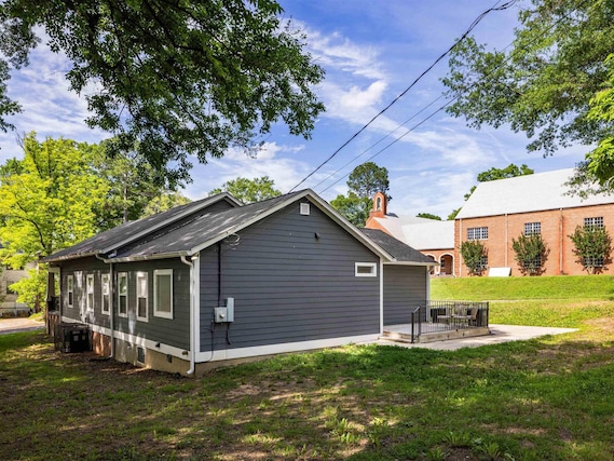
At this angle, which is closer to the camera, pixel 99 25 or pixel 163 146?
pixel 99 25

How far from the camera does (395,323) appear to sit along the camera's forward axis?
15.2 meters

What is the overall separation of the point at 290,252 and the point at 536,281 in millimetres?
25104

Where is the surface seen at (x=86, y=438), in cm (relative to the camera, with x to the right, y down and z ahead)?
(-297, 281, 567)

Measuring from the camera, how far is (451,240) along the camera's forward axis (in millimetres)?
42803

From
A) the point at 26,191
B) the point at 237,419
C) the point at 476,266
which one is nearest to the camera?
the point at 237,419

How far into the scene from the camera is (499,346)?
1162cm

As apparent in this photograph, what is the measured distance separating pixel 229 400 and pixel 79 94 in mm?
6026

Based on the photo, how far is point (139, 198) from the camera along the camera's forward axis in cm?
3826

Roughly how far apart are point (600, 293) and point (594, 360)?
19.5 meters

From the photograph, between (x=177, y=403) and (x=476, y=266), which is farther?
(x=476, y=266)

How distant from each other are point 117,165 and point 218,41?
108ft

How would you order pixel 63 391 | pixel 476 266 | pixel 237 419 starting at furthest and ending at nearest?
pixel 476 266, pixel 63 391, pixel 237 419

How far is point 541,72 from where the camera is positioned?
1761 centimetres

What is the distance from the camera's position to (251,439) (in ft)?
17.5

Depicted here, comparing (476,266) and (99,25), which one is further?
(476,266)

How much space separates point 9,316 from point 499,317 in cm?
3388

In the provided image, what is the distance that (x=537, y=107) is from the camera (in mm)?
16392

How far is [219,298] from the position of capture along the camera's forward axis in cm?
1005

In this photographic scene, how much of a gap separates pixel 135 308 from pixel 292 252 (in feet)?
16.2

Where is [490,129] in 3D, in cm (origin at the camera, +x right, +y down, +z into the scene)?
(835, -462, 1960)

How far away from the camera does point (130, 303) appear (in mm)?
12477

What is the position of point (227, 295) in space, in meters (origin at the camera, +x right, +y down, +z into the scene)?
(-1.93, 1.56, 10.21)
